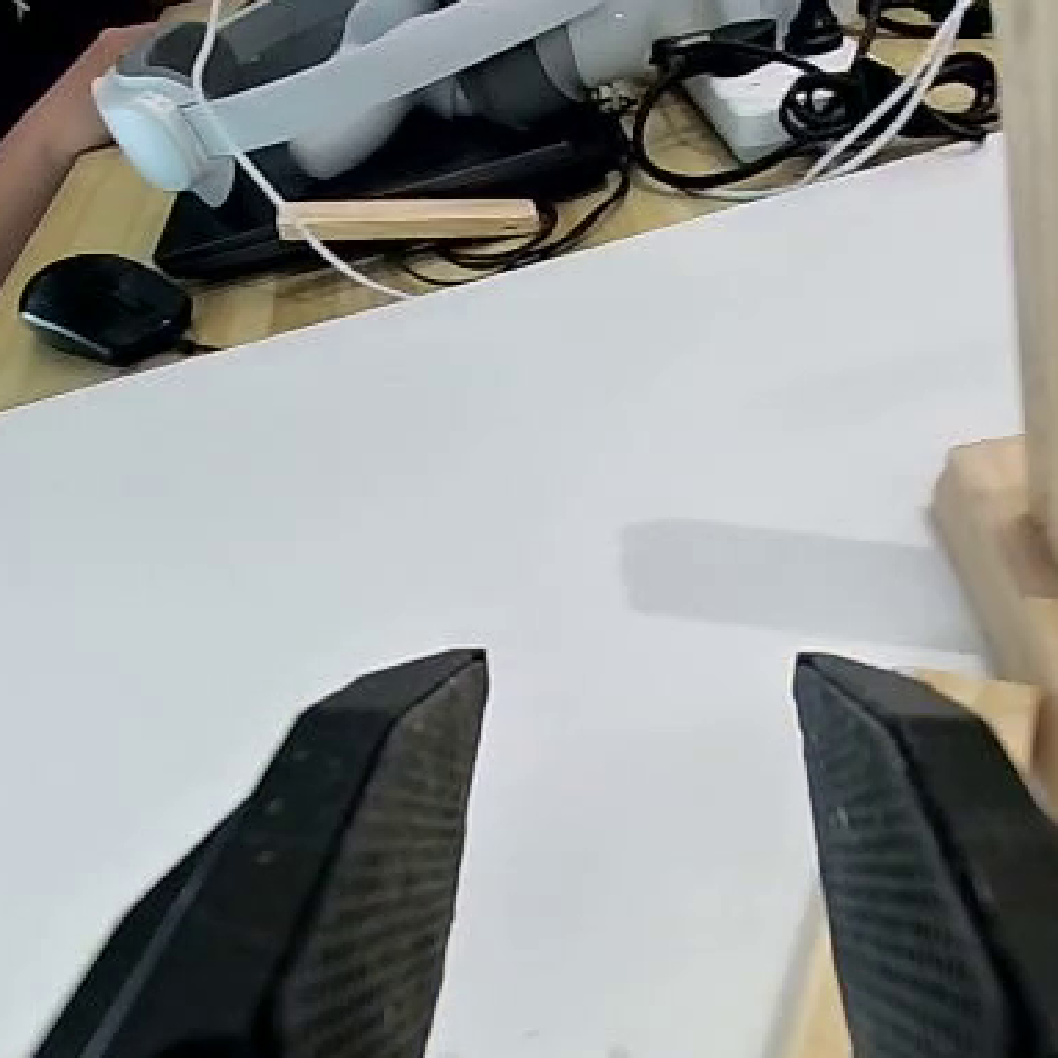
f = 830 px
Figure out the length of the mouse located at <100, 305>.
(a) 9.2 centimetres (b) 14.2 centimetres (c) 6.0 centimetres
a

i need the depth for the mouse located at <100, 305>
(a) 95.1 centimetres (b) 43.7 centimetres (c) 451.2 centimetres (d) 207.2 centimetres
b

